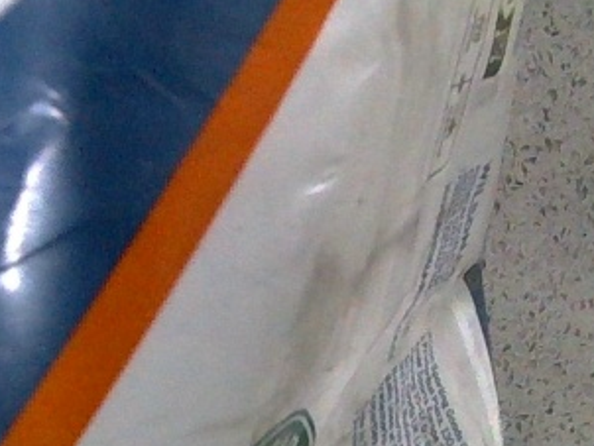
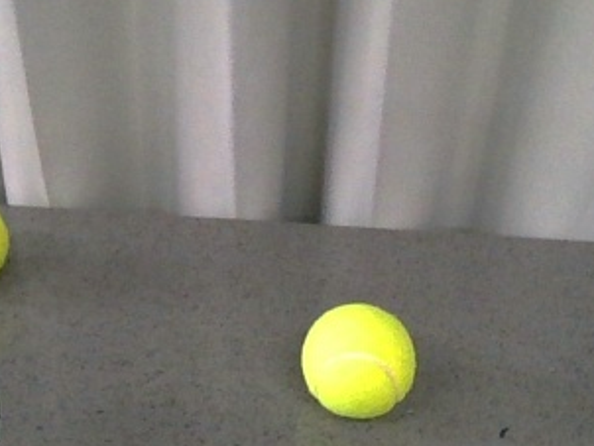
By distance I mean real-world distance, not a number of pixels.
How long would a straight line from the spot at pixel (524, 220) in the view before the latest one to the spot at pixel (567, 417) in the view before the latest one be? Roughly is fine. 53 millimeters
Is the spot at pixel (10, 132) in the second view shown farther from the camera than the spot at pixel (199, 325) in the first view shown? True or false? true
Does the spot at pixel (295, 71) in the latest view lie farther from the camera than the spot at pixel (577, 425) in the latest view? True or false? true
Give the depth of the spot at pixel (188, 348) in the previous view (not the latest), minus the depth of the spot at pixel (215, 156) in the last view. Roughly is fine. -585 millimeters
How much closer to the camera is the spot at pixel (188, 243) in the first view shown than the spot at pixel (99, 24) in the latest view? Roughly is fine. 554 millimeters
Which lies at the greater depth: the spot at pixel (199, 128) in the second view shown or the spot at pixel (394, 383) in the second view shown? the spot at pixel (199, 128) in the second view shown
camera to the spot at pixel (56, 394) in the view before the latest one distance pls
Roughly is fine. 57 millimeters
